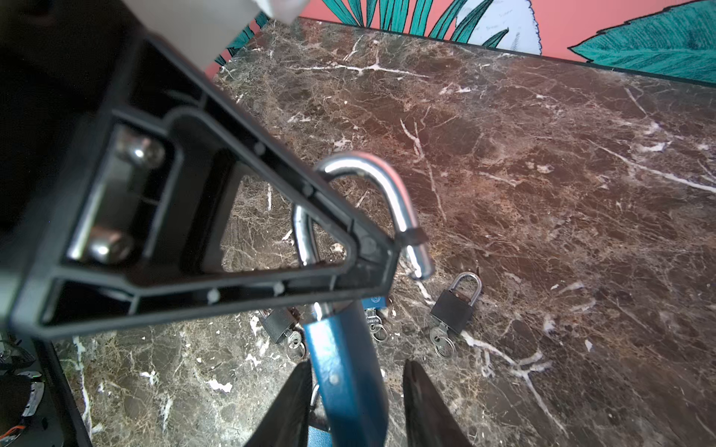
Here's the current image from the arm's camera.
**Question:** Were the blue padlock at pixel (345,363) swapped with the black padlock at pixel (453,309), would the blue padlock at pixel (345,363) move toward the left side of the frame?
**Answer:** No.

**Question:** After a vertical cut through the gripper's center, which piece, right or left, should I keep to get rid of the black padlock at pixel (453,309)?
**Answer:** Left.

